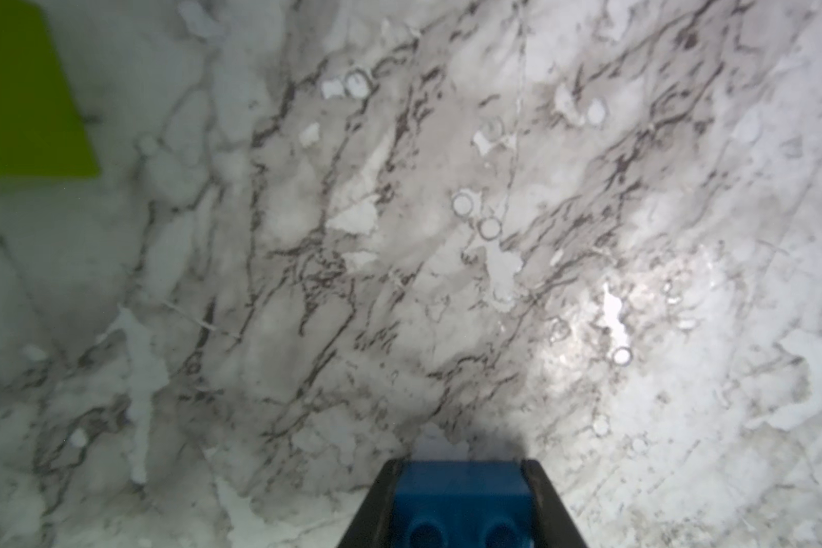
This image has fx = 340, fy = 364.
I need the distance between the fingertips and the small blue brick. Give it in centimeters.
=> about 2.0 centimeters
